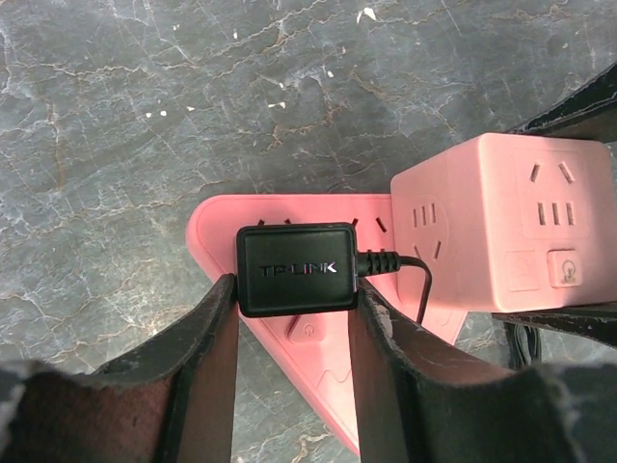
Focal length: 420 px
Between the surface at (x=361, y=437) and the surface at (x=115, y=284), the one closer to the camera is the surface at (x=361, y=437).
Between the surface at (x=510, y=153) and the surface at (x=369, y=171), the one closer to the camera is the surface at (x=510, y=153).
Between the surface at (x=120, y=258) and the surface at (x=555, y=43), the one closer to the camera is the surface at (x=120, y=258).
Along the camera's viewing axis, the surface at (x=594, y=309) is 5.2in out.
